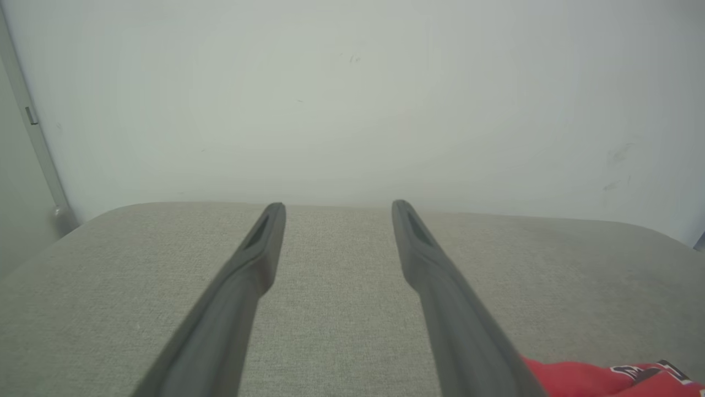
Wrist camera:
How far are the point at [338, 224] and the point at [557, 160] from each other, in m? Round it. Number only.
0.62

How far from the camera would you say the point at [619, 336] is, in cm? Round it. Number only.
26

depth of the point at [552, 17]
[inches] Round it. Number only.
22

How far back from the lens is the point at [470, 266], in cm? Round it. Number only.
35

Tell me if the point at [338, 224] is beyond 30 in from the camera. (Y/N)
N.

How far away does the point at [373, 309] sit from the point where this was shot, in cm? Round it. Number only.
27

